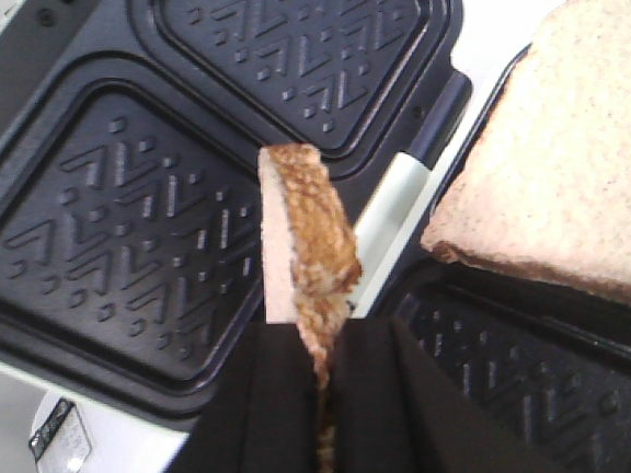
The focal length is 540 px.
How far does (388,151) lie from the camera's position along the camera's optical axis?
26.3 centimetres

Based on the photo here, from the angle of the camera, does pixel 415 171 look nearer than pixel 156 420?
No

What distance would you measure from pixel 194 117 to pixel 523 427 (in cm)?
16.9

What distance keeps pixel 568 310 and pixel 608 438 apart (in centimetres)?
4.3

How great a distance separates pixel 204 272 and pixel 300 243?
0.421 ft

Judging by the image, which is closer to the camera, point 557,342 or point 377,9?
point 557,342

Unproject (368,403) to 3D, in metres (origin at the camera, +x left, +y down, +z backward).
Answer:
(-0.009, 0.028, -0.092)

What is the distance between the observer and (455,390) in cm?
9.1

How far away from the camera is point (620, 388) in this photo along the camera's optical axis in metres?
0.170

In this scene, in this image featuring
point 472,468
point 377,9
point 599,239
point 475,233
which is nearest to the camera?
point 472,468

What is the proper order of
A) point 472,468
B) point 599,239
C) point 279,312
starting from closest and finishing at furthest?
point 472,468 → point 279,312 → point 599,239

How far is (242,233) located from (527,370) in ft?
0.412

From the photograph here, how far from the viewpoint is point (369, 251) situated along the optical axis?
0.260 meters

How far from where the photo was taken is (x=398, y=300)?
0.247 meters

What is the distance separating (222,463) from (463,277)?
171 millimetres

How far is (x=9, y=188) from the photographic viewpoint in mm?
197

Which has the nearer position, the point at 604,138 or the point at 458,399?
the point at 458,399

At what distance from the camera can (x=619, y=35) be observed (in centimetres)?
20.9

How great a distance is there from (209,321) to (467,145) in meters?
0.147

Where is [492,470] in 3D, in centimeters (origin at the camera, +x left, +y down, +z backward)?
(-2.3, 3.0, -7.1)

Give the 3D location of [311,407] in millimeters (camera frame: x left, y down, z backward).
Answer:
(1, 29, -92)

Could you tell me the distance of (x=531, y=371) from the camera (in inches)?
7.55

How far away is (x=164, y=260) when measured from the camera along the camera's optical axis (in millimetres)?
226
